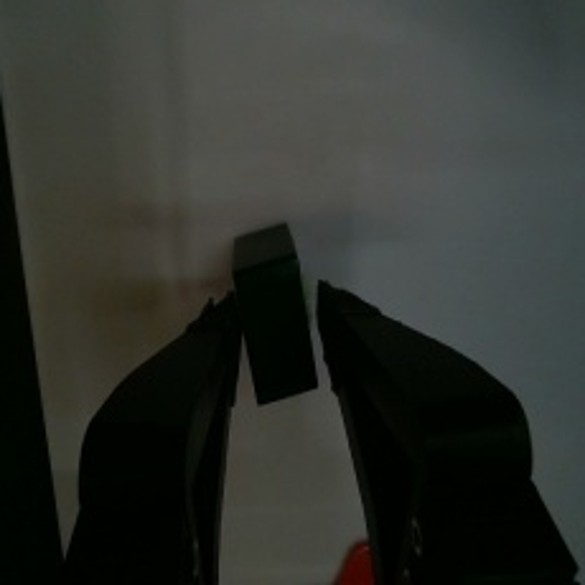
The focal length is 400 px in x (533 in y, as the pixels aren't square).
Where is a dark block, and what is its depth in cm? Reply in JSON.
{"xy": [273, 319], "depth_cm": 12.3}
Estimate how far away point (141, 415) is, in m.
0.075
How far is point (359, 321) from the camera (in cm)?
10.9
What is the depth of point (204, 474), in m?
0.105
